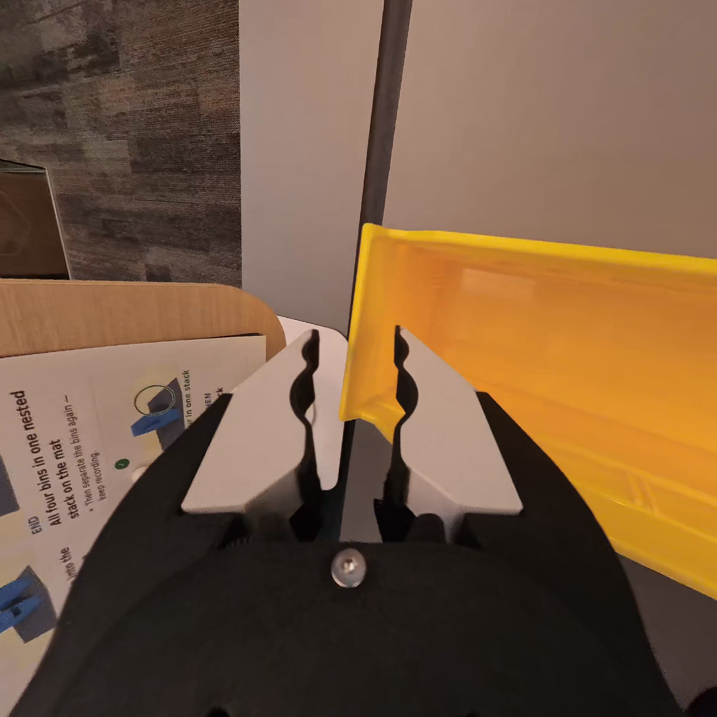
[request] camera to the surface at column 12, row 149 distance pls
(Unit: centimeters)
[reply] About 185.2 cm
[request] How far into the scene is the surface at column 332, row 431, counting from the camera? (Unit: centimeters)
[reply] About 37.6 cm
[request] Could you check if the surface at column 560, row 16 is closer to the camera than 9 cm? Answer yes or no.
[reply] No
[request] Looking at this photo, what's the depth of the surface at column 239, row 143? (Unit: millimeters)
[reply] About 1139 mm
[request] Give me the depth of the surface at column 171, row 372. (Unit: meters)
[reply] About 0.170 m
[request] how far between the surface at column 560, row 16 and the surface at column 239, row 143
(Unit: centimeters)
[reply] About 125.4 cm
